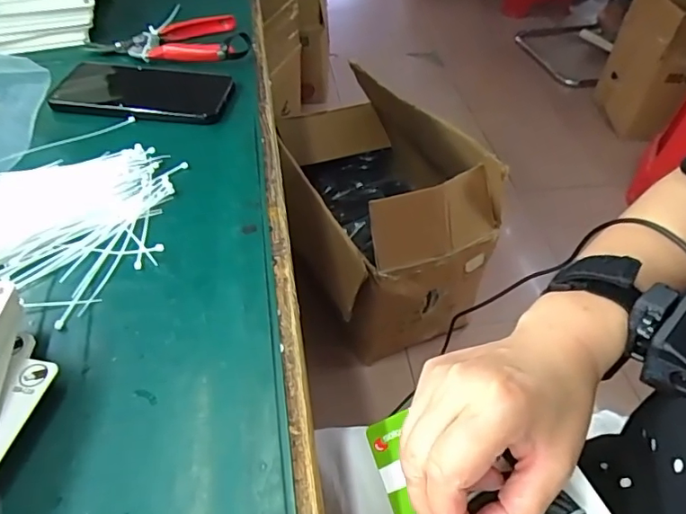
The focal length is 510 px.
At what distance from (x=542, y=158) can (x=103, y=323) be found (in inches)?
67.38

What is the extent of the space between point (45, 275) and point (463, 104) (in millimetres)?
1749

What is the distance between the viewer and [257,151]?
0.43m

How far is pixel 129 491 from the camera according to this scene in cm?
24.4

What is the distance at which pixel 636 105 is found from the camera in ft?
5.82

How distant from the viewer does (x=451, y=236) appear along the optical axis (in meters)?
1.03

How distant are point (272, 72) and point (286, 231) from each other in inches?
49.28

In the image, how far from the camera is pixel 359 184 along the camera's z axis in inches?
53.89

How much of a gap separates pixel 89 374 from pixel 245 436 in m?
0.10

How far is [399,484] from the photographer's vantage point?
291 millimetres

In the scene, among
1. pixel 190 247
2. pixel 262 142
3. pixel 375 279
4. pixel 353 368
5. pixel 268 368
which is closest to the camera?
pixel 268 368

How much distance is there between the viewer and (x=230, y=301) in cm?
32.4

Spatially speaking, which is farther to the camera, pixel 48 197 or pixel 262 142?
pixel 262 142

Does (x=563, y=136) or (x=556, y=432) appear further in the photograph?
(x=563, y=136)

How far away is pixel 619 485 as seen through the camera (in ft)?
0.90

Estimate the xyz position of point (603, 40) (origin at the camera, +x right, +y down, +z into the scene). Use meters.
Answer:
(1.202, -0.997, 2.354)

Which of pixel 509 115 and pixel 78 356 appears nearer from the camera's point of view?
pixel 78 356

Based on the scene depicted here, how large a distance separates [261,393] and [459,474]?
0.11 meters

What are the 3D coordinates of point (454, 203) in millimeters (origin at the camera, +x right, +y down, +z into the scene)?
(216, -104, 989)

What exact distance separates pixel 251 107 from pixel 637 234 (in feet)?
1.11

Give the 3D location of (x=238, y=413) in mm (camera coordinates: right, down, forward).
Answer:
(-55, 83, 269)

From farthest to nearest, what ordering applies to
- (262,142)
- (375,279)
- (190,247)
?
(375,279)
(262,142)
(190,247)

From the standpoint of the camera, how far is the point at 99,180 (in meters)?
0.38
